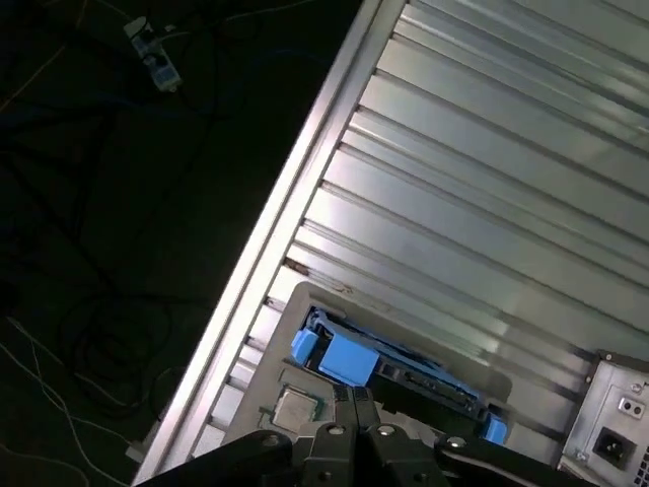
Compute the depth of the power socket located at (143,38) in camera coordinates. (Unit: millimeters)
1191 millimeters.

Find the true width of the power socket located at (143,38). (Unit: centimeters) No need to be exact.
7 centimeters, roughly.

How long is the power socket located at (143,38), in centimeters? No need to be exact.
Roughly 24 centimeters at its longest.

